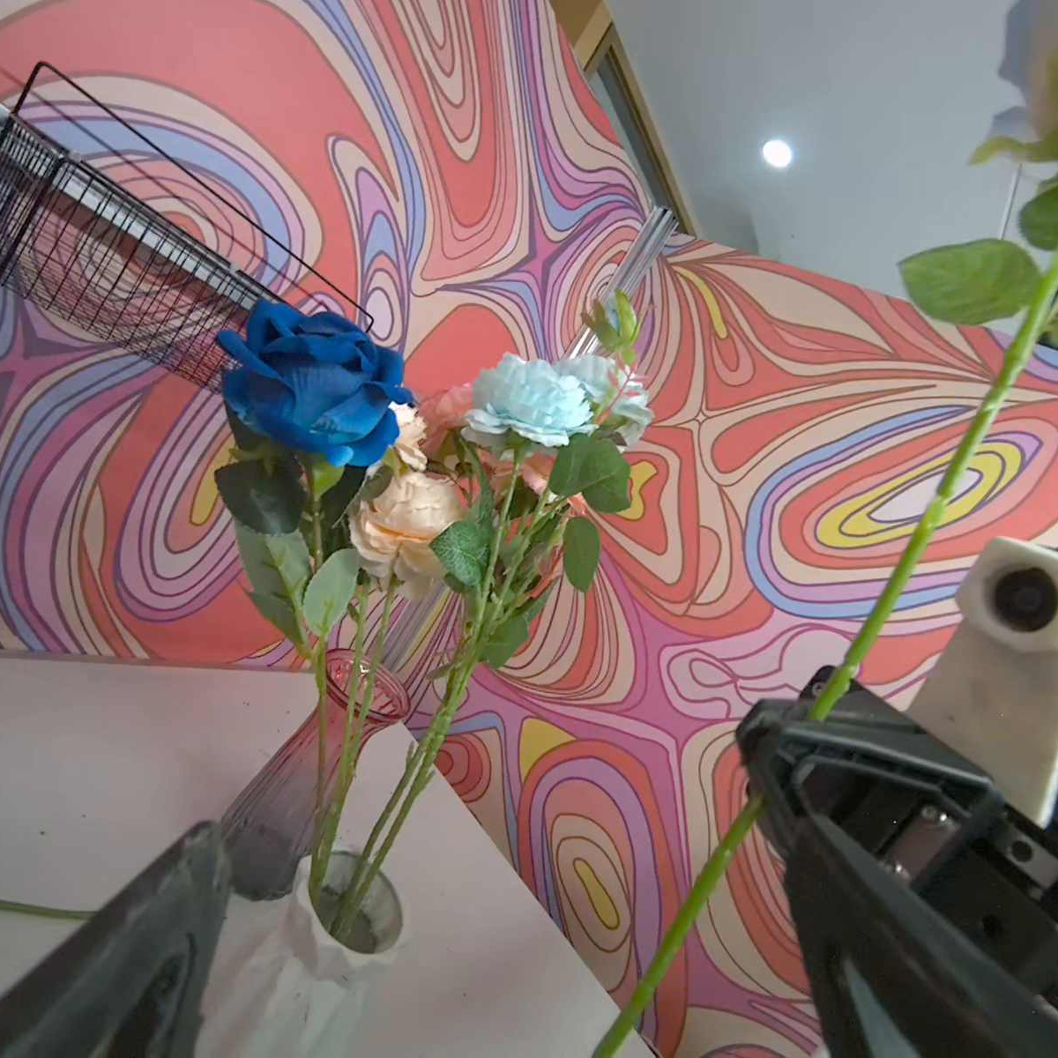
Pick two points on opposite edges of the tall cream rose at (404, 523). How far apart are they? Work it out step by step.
Physical size ≈ 5.6 cm
Opposite edges: (387, 576), (422, 473)
Apparent size = √((422 - 387)² + (576 - 473)²) = 109 px
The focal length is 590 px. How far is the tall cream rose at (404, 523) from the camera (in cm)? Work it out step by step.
Distance from the camera = focal length · physical size / apparent size = 590 · 5.6 / 109 = 30.3 cm
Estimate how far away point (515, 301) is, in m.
0.948
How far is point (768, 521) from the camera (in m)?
0.844
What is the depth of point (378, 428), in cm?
25.9
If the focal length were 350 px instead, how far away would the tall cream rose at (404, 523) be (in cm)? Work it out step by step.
Distance from the camera = focal length · physical size / apparent size = 350 · 5.6 / 109 = 18.0 cm
